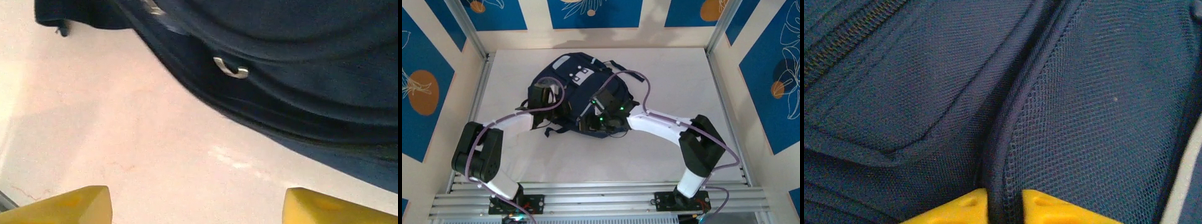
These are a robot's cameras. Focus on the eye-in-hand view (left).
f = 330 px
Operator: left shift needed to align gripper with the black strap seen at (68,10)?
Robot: yes
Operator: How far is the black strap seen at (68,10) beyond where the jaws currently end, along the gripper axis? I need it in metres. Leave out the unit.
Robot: 0.155
